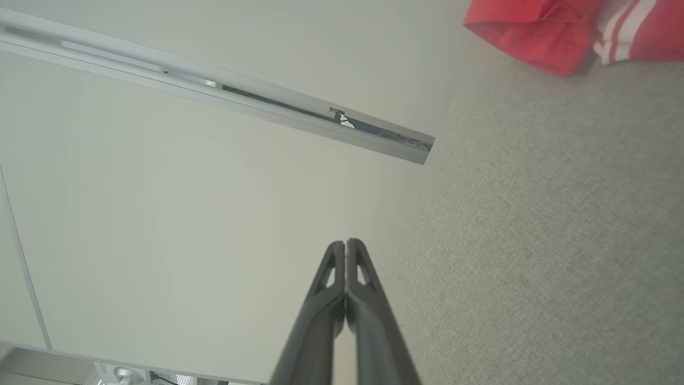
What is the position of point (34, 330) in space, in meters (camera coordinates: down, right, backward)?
(0.496, -1.118, -0.966)

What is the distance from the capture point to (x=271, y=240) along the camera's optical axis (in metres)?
0.822

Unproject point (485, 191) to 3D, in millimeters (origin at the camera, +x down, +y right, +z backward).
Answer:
(-1, 127, -258)

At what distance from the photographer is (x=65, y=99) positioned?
0.670 m

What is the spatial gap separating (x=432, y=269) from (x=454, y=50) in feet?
1.674

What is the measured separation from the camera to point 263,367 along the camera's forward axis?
106.1 cm

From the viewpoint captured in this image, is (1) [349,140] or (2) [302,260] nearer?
(1) [349,140]

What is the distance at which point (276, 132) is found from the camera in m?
0.700

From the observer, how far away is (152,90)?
0.666 meters

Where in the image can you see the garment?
(556,29)

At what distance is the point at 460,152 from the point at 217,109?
22.17 inches

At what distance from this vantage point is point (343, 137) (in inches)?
27.74

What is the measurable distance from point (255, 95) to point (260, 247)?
40.9 centimetres

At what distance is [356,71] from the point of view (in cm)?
64.7

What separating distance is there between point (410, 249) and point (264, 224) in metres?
0.521

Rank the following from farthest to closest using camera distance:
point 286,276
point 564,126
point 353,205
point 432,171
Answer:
point 286,276, point 353,205, point 432,171, point 564,126

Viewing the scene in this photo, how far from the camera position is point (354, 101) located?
676 millimetres
